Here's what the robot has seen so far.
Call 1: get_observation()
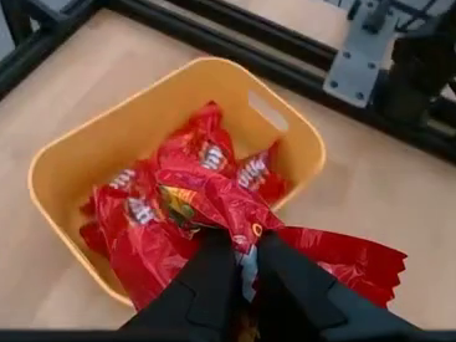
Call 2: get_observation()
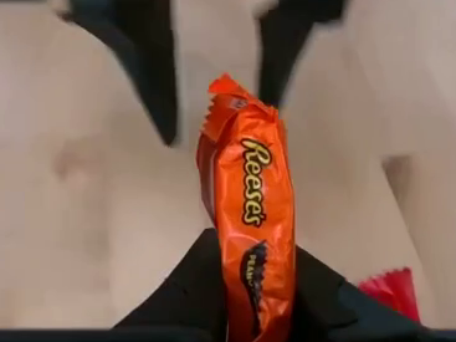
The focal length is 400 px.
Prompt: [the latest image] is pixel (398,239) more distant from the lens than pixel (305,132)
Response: no

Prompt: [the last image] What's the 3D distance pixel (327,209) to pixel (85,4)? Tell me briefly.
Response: Around 145 mm, point to point.

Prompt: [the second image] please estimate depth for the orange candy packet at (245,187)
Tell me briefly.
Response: About 80 mm from the camera.

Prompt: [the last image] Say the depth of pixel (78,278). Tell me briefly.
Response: Roughly 194 mm.

